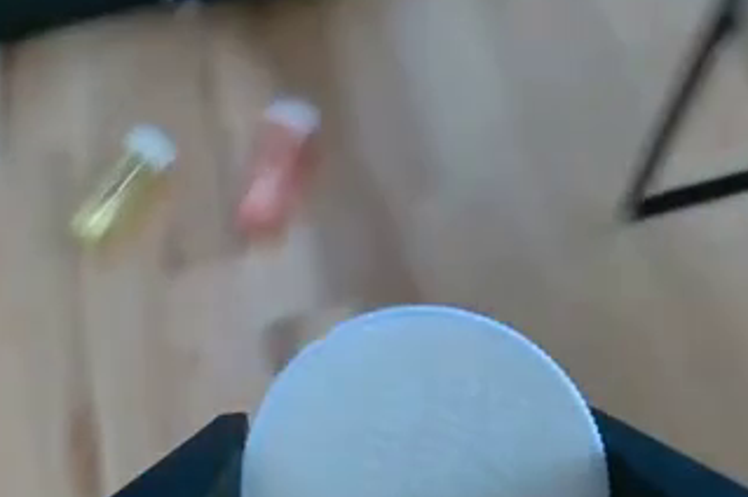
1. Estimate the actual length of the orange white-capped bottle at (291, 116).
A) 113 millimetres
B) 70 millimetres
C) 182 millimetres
B
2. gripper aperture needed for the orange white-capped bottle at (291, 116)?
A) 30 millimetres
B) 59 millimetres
A
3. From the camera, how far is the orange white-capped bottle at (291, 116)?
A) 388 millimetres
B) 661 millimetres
A
